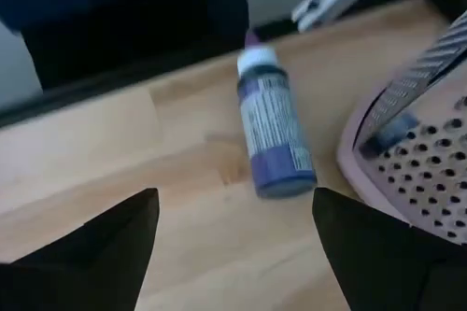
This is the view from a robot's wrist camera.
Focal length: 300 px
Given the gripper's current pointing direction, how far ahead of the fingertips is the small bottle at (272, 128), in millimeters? roughly 63 mm
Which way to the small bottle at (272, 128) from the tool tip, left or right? right
